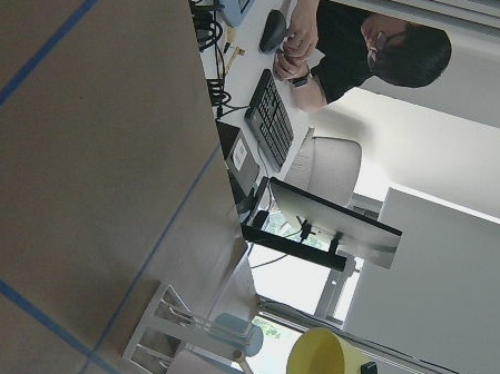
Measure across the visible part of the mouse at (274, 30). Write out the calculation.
Actual span ≈ 10.1 cm
Edges: (268, 53), (280, 11)
Span in pixels = √((280 − 268)² + (53 − 11)²) = 44 px
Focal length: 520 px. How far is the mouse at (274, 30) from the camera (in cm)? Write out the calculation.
Depth = focal length × actual span / span in pixels = 520 × 10.1 / 44 = 119.4 cm
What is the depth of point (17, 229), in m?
0.504
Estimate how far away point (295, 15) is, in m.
1.293
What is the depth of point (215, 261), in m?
1.091
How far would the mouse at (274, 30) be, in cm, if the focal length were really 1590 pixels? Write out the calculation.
Depth = focal length × actual span / span in pixels = 1590 × 10.1 / 44 = 365.0 cm
